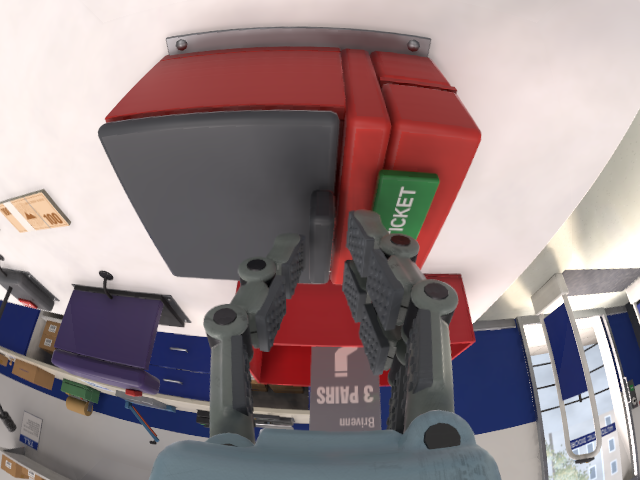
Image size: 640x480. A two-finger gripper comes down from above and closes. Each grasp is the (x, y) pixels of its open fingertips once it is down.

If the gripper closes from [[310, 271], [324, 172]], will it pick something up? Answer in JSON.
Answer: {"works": true}

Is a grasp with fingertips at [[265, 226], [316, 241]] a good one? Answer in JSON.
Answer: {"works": false, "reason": "finger_hits_object"}

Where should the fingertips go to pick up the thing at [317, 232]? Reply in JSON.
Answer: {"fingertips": [[289, 230], [351, 231]]}

